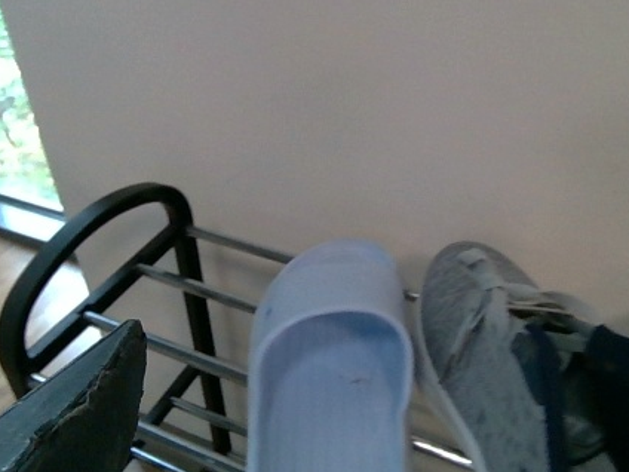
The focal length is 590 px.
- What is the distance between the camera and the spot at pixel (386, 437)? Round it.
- 35 centimeters
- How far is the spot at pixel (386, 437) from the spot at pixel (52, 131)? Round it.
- 44 centimeters
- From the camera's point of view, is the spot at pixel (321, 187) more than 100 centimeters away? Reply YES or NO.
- NO
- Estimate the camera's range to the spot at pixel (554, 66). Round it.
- 37 centimeters
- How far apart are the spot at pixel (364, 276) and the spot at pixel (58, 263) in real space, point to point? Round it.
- 21 centimeters
